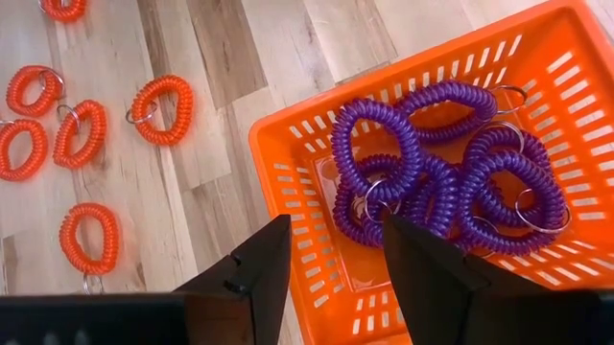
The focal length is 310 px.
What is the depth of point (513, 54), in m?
0.149
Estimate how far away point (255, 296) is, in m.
0.061
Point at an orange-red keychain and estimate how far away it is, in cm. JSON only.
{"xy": [169, 82], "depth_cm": 23.5}
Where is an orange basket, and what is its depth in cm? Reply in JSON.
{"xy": [542, 52], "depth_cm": 14.4}
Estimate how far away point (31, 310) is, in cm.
3.4
